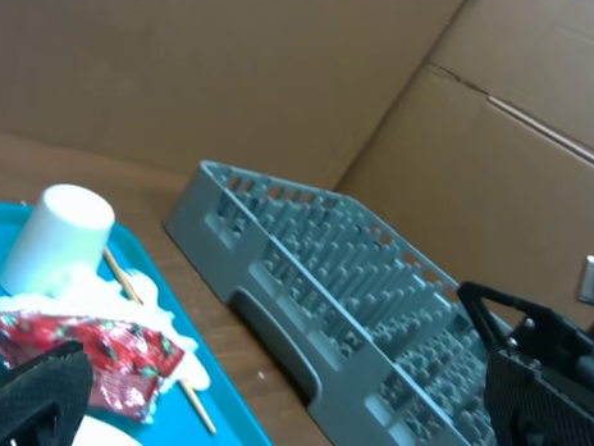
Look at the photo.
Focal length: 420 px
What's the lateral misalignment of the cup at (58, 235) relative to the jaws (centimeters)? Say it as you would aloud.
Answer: eighteen centimetres left
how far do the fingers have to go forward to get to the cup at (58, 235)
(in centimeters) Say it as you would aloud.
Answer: twenty-one centimetres
